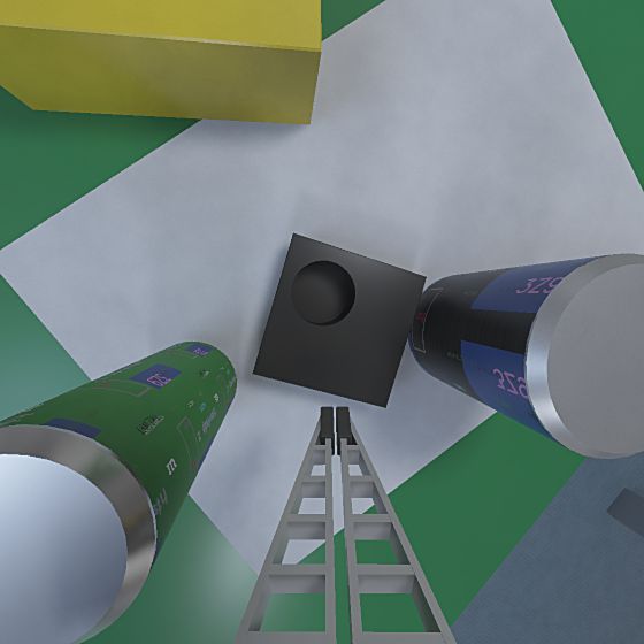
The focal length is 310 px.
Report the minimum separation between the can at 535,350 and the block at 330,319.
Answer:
Around 5 millimetres
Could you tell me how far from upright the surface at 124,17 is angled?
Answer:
Around 90 deg
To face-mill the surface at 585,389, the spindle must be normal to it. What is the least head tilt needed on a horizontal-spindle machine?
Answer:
Around 90 deg
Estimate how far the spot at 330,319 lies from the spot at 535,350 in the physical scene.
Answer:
Around 115 millimetres
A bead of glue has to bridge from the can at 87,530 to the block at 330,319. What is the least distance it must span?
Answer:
Around 13 millimetres
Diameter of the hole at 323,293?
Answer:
Around 37 millimetres
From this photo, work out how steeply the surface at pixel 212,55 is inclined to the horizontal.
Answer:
Around 90 deg
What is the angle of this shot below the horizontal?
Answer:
Around 81 deg
